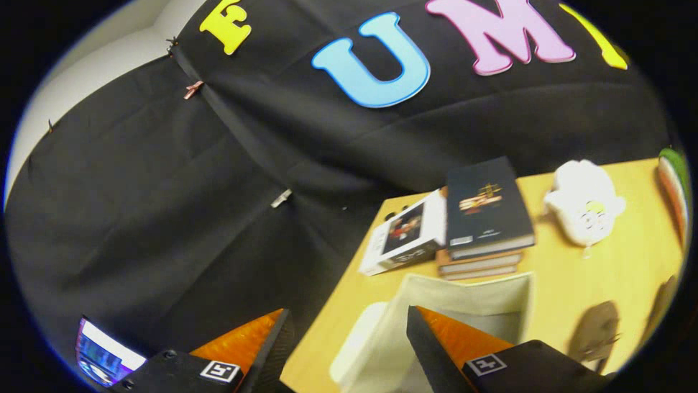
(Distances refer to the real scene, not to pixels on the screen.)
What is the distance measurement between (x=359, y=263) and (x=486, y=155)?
23.00 inches

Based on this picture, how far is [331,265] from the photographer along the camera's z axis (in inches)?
43.51

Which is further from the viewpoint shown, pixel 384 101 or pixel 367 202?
pixel 367 202

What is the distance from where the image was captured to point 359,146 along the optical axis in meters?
0.846

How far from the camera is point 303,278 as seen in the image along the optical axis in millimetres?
989

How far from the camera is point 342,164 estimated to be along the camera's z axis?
36.69 inches

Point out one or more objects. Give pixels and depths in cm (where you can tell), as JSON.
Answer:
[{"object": "wooden table", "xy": [575, 278]}, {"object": "white-covered book", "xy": [402, 235], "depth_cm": 57.4}, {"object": "storage box", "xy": [460, 296], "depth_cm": 29.9}, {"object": "lit screen", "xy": [99, 354]}, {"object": "white plush toy", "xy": [584, 202]}]

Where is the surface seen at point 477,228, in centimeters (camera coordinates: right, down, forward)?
(23.5, 6.2, 38.1)

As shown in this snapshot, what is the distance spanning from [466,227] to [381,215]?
51.9cm

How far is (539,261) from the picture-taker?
346 mm

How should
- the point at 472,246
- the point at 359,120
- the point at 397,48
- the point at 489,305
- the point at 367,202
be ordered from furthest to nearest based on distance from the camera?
the point at 367,202 > the point at 359,120 > the point at 397,48 > the point at 472,246 > the point at 489,305

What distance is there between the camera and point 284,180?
1067 mm

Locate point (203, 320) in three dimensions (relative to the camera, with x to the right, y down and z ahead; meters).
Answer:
(-0.548, 0.510, 0.632)

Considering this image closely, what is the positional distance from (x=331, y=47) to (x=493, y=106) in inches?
21.10

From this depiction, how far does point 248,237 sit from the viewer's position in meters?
0.899

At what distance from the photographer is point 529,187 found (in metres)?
0.529

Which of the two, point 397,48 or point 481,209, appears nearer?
point 481,209

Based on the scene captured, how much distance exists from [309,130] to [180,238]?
68.4 centimetres
